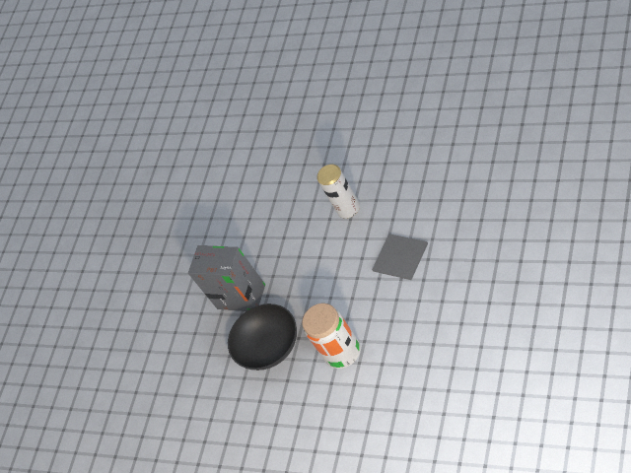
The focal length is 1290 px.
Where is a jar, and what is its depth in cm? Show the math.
Location: (330, 335)
Opposite edges: (314, 346), (347, 324)
Span in pixels = √((347 − 314)² + (346 − 324)²) = 40 px
Actual span ≈ 7.6 cm
Distance from the camera = focal length × actual span ÷ span in pixels = 1290 × 7.6 ÷ 40 = 245.1 cm
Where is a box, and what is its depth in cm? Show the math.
Location: (227, 278)
Opposite edges: (201, 245), (251, 307)
Span in pixels = √((251 − 201)² + (307 − 245)²) = 80 px
Actual span ≈ 16.9 cm
Distance from the camera = focal length × actual span ÷ span in pixels = 1290 × 16.9 ÷ 80 = 272.5 cm
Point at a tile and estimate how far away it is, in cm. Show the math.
Location: (399, 256)
Opposite edges: (391, 275), (408, 237)
Span in pixels = √((408 − 391)² + (275 − 237)²) = 42 px
Actual span ≈ 9.1 cm
Distance from the camera = focal length × actual span ÷ span in pixels = 1290 × 9.1 ÷ 42 = 279.5 cm
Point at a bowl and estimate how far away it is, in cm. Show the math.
Location: (262, 337)
Opposite edges: (228, 337), (296, 337)
Span in pixels = 296 − 228 = 68 px
Actual span ≈ 14.2 cm
Distance from the camera = focal length × actual span ÷ span in pixels = 1290 × 14.2 ÷ 68 = 269.4 cm
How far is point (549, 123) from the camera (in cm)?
271.5
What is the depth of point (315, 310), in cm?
248.8
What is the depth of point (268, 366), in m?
2.57
